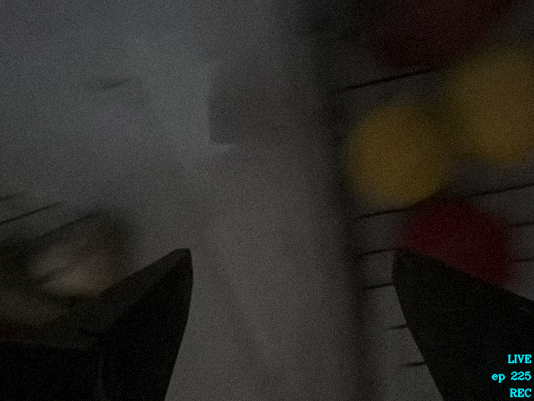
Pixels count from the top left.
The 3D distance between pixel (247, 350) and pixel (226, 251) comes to 9.0 centimeters.
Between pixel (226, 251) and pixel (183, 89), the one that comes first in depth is pixel (183, 89).
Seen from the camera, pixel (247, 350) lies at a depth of 29.0 centimeters.
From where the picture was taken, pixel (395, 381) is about 30.0 centimeters away.
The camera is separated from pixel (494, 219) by 21.9 centimeters.
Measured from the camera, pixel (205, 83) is 22.4 centimeters away.
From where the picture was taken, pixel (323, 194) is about 24.7 centimeters away.
